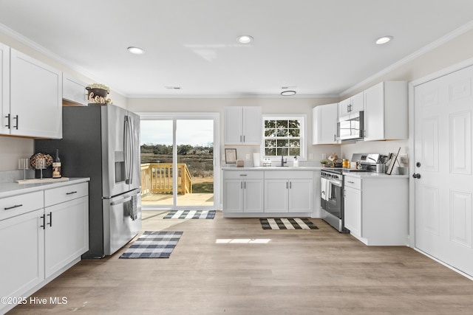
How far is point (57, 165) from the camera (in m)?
2.766
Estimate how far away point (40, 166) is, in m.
2.725
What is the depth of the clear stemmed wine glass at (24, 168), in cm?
274.2
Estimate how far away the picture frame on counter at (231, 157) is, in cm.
529.7
